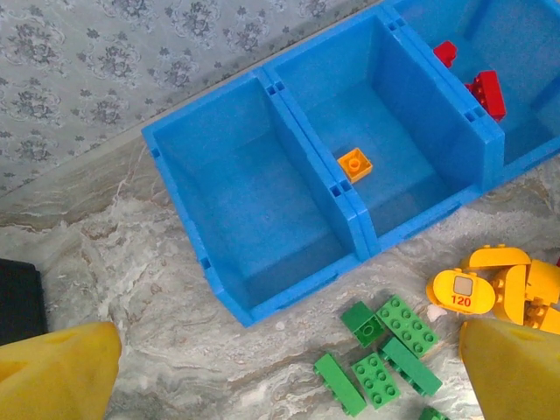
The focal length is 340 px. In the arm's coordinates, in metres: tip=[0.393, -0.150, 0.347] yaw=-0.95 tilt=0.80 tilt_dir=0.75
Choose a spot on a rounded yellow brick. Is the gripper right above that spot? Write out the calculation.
Rounded yellow brick: at (461, 290)
Going straight down, the gripper lands at: (324, 334)
Gap right in the picture ≈ 0.148 m
Gap up in the picture ≈ 0.044 m
Picture right, in the arm's axes = (cos(yaw), sin(yaw)) = (cos(-0.95), sin(-0.95)) = (0.582, -0.813)
Picture up, in the arm's axes = (-sin(yaw), cos(yaw)) = (0.813, 0.582)
Move = gap right × picture right + gap up × picture up = 0.148 × (0.582, -0.813) + 0.044 × (0.813, 0.582) = (0.122, -0.095) m
Target = tip + move = (0.393, -0.150) + (0.122, -0.095) = (0.515, -0.245) m
Distance to move = √(0.122² + (-0.095)²) = 0.155 m
Lined up (within 0.02 m)? 0.155 ≥ 0.02, so no
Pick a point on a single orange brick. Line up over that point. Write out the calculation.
Single orange brick: at (355, 164)
Going straight down, the gripper lands at: (324, 334)
Gap right in the picture ≈ 0.046 m
Gap up in the picture ≈ 0.204 m
Picture right, in the arm's axes = (cos(yaw), sin(yaw)) = (cos(-0.95), sin(-0.95)) = (0.582, -0.813)
Picture up, in the arm's axes = (-sin(yaw), cos(yaw)) = (0.813, 0.582)
Move = gap right × picture right + gap up × picture up = 0.046 × (0.582, -0.813) + 0.204 × (0.813, 0.582) = (0.193, 0.081) m
Target = tip + move = (0.393, -0.150) + (0.193, 0.081) = (0.586, -0.069) m
Distance to move = √(0.193² + 0.081²) = 0.209 m
Lined up before the move (within 0.02 m)? 0.209 ≥ 0.02, so no
